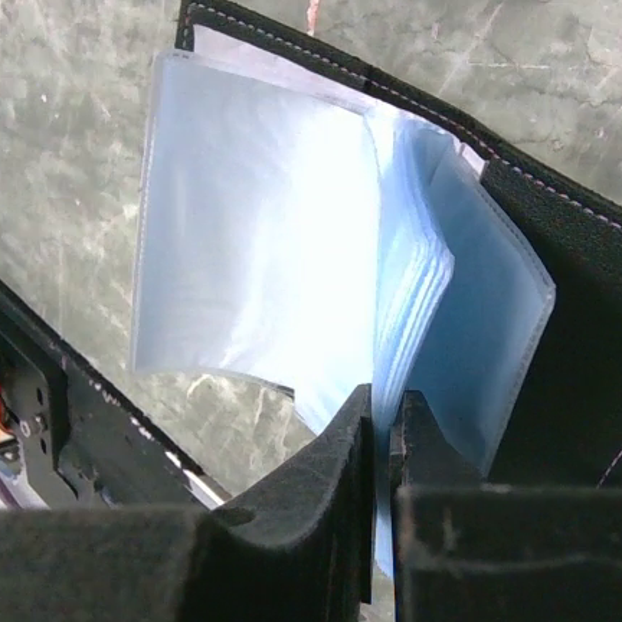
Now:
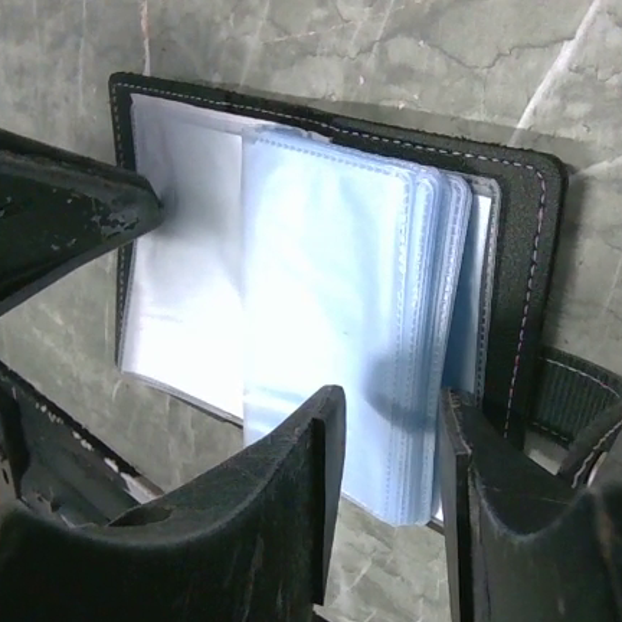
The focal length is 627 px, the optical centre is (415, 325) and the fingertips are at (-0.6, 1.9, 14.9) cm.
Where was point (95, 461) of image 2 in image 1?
[153, 451]
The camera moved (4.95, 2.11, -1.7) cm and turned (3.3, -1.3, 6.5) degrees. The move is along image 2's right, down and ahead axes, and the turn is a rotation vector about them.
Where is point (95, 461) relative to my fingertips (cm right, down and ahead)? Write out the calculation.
In image 1: (153, 451)
Lens distortion: small
Corrected for the turn = (153, 451) rotated by (-3.3, 1.3, -6.5) degrees = (184, 516)
Parallax in x = 184 - 95 = 89 px
Pixels from centre = 184 - 415 = -231 px
Depth = (focal length * move right - pixels from centre * move ahead) / parallax = (627 * 4.95 - (-231) * (-1.7)) / 89 = (3103.65 - 392.7) / 89 = 2710.95 / 89 = 30.5 cm
Right of the camera ~ -15.8 cm
Down from the camera ~ 6.7 cm
Offset = (right, down, depth) - fingertips = (-15.8, 6.7, 30.5) - (-0.6, 1.9, 14.9) = (-15.2, 4.8, 15.6) cm
Would closing now pinch that exact spot? no
